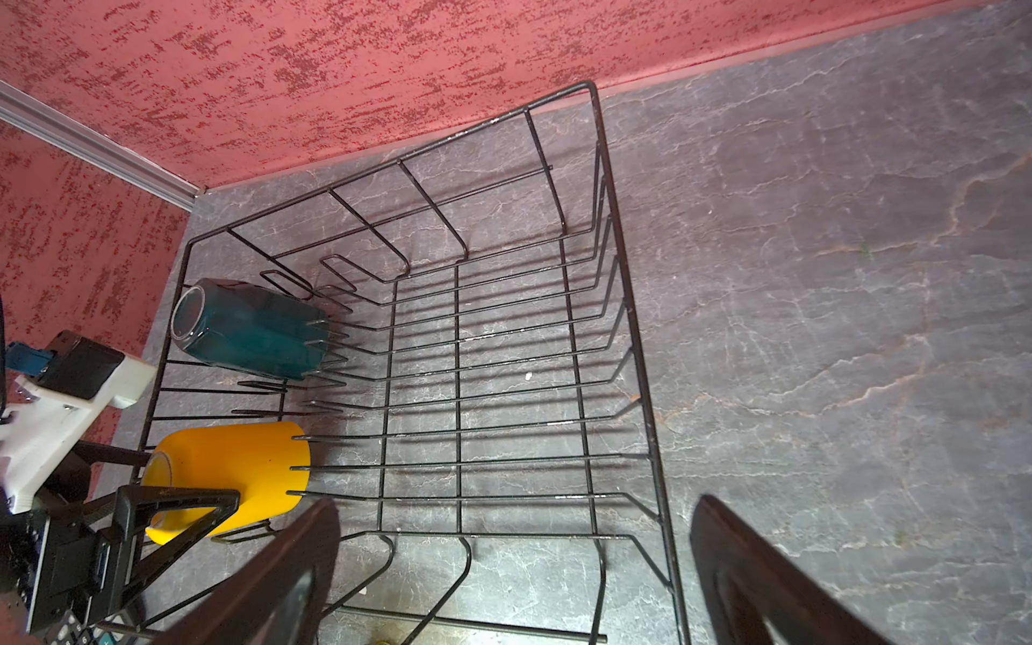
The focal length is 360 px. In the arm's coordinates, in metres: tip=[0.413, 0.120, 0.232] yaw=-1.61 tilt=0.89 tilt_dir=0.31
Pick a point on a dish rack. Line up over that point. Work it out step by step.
Dish rack: pixel (471, 410)
Going straight down, the gripper lands at: (617, 482)
Offset right in the image ≈ -0.130 m
Offset up in the image ≈ 0.055 m
Image right, in the arm's axes = (cos(yaw), sin(yaw)) = (cos(-1.61), sin(-1.61)) = (-0.039, -0.999)
Image up, in the arm's axes = (-sin(yaw), cos(yaw)) = (0.999, -0.039)
Move = offset right × image right + offset up × image up = -0.130 × (-0.039, -0.999) + 0.055 × (0.999, -0.039) = (0.060, 0.128) m
Goal = tip + move = (0.413, 0.120) + (0.060, 0.128) = (0.473, 0.248) m
Length of the move = √(0.060² + 0.128²) = 0.141 m
Lined up to begin with (within 0.02 m)? 0.141 ≥ 0.02, so no
